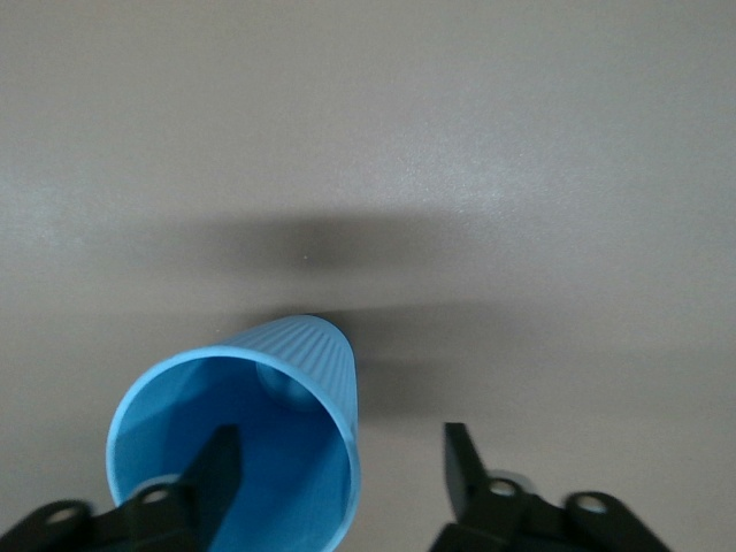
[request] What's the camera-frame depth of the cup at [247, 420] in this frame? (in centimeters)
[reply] 22.3 cm
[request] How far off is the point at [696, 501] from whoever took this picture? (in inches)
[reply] 9.3 in
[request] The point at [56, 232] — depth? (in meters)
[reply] 0.241 m
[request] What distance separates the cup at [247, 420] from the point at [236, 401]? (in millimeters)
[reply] 11 mm
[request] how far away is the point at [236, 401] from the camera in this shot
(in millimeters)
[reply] 222 mm
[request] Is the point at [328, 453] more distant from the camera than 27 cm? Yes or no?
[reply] No
